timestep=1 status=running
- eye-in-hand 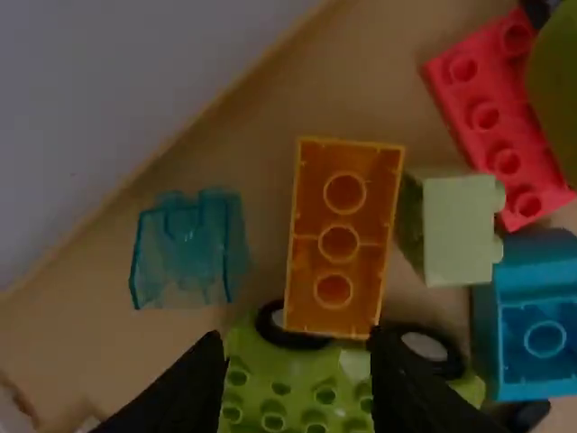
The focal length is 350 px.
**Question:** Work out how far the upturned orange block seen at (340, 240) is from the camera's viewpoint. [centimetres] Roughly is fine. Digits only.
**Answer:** 12

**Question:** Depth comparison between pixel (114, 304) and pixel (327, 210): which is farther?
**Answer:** pixel (114, 304)

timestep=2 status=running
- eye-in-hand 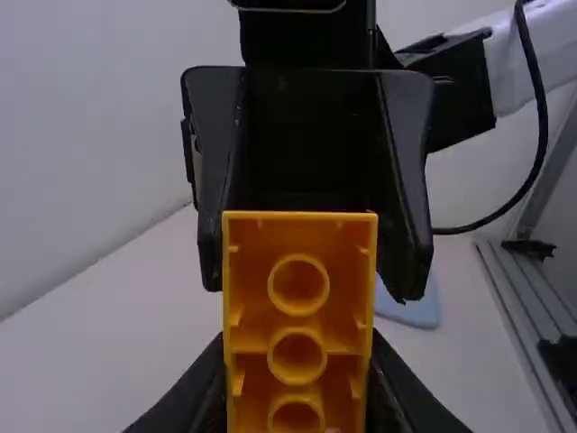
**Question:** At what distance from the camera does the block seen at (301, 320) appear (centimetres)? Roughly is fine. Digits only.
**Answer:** 8

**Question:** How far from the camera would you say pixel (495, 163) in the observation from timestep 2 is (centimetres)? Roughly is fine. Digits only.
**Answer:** 83

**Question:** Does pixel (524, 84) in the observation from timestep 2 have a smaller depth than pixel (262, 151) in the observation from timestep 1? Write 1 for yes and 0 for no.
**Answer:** 0

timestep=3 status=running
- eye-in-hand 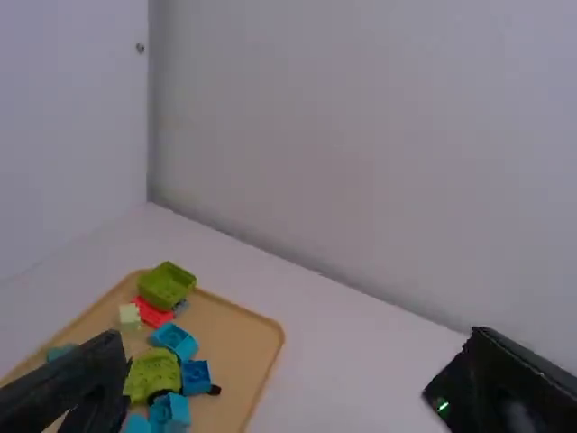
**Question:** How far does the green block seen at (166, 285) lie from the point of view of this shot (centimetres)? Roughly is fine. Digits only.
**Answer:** 51

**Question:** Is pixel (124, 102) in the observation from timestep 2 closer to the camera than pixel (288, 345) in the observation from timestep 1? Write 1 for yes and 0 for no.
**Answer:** 0

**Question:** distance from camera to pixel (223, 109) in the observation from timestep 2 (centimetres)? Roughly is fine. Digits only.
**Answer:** 11

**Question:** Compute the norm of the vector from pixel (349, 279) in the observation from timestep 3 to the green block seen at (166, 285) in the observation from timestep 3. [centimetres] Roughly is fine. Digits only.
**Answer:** 35

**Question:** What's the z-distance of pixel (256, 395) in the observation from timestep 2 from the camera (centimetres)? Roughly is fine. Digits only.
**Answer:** 8

